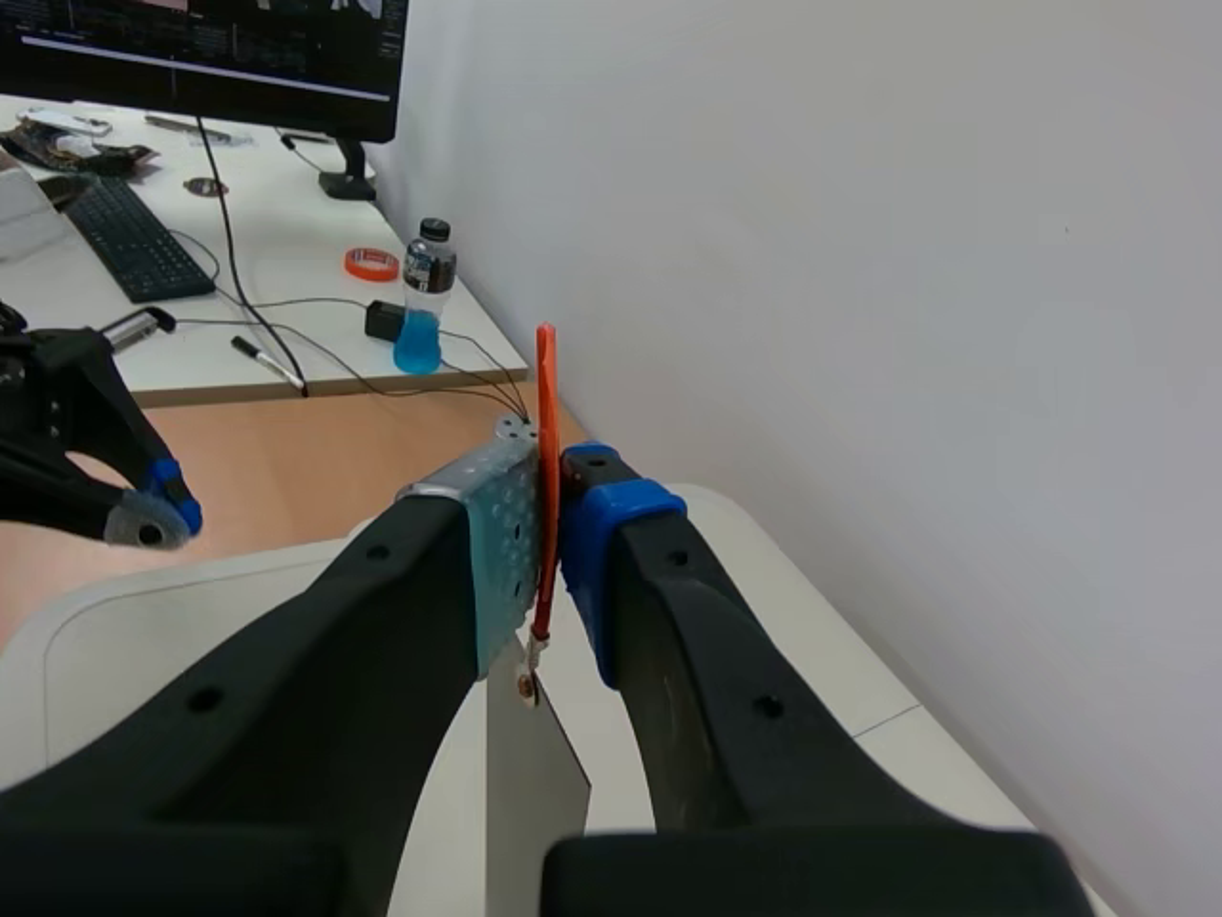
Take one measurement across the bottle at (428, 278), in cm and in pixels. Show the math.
Physical size ≈ 22.1 cm
Edges: (412, 373), (438, 220)
Size in the image = √((438 - 412)² + (373 - 220)²) = 155 px
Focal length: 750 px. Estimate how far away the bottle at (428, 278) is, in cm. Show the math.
Depth = focal length · physical size / size in the image = 750 · 22.1 / 155 = 106.9 cm
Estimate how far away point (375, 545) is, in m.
0.089
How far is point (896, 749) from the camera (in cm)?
52.7
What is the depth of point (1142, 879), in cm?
56.1
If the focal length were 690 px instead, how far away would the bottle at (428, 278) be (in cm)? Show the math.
Depth = focal length · physical size / size in the image = 690 · 22.1 / 155 = 98.4 cm
